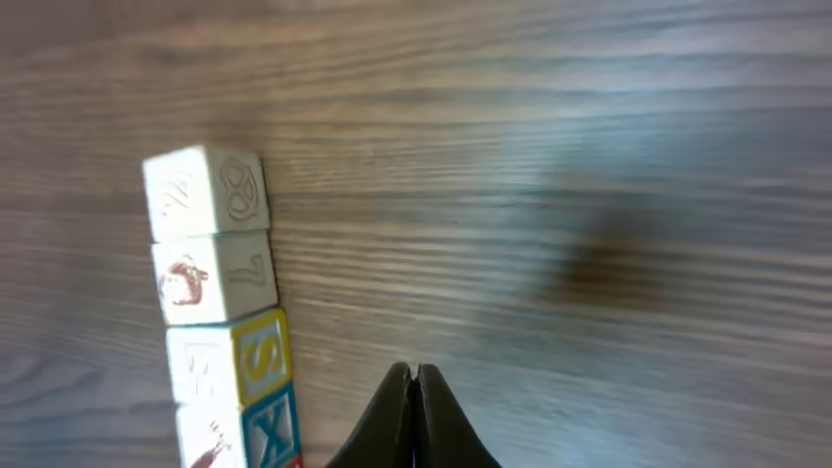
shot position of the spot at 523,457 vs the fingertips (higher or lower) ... lower
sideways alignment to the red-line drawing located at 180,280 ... 8.3 cm to the left
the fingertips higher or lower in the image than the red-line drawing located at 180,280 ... lower
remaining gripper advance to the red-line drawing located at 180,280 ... 5.6 cm
